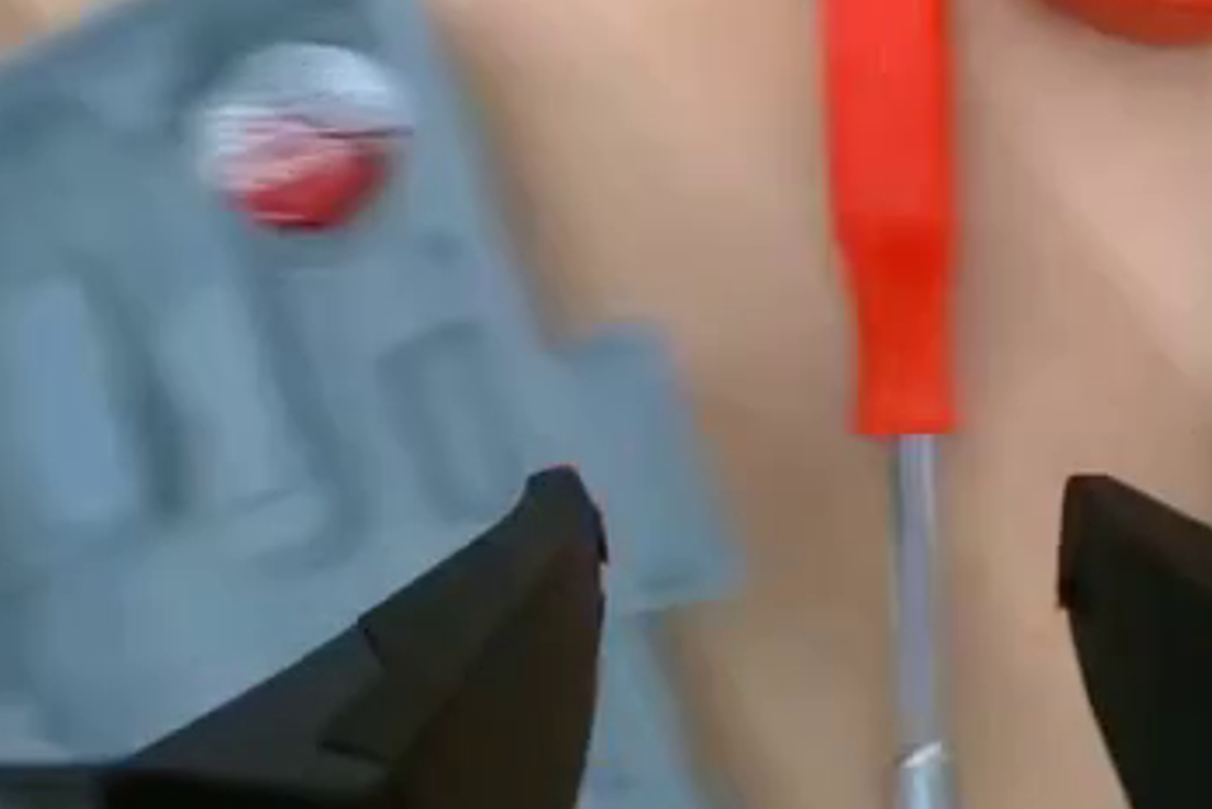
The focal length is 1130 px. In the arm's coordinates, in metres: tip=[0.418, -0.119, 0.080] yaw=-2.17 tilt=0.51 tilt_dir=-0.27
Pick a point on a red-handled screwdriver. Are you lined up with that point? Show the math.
Red-handled screwdriver: at (890, 151)
Going straight down, the gripper lands at: (892, 511)
Gap right in the image ≈ 0.002 m
Gap up in the image ≈ 0.055 m
Image right, in the arm's axes = (cos(yaw), sin(yaw)) = (cos(-2.17), sin(-2.17)) = (-0.564, -0.826)
Image up, in the arm's axes = (-sin(yaw), cos(yaw)) = (0.826, -0.564)
Move = gap right × image right + gap up × image up = 0.002 × (-0.564, -0.826) + 0.055 × (0.826, -0.564) = (0.044, -0.033) m
Target = tip + move = (0.418, -0.119) + (0.044, -0.033) = (0.462, -0.152) m
Length of the move = √(0.044² + (-0.033)²) = 0.055 m
Lined up (within 0.02 m)? 0.055 ≥ 0.02, so no
